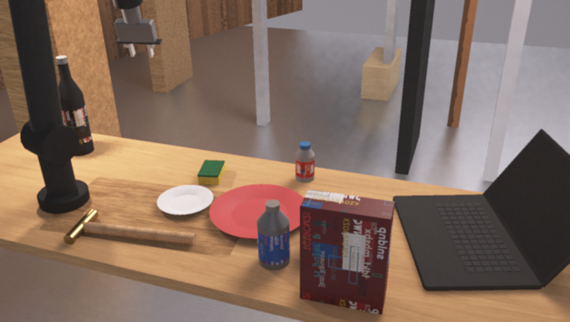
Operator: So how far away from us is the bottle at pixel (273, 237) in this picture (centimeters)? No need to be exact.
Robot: 109
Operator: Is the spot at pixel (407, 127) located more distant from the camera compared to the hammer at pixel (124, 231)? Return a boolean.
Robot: true
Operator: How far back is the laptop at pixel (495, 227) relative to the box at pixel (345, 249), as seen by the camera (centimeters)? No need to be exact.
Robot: 27
